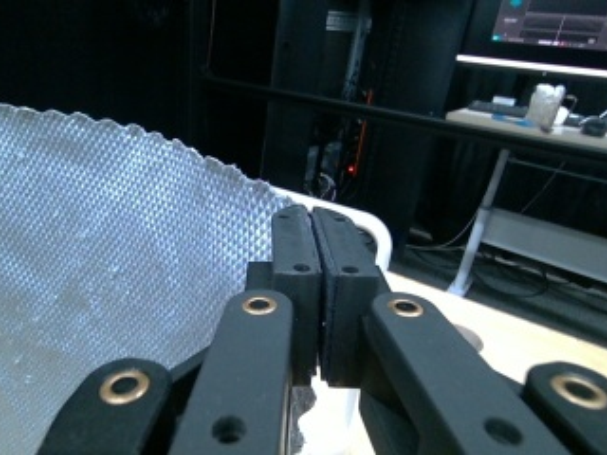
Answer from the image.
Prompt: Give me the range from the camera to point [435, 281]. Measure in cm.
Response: 181.5 cm

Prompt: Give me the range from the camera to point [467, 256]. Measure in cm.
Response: 164.8 cm

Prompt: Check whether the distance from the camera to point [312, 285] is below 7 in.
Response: Yes

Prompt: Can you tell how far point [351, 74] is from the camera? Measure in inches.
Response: 80.4 in

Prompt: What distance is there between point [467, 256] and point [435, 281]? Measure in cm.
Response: 21.7 cm

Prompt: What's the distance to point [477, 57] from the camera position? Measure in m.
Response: 1.428 m

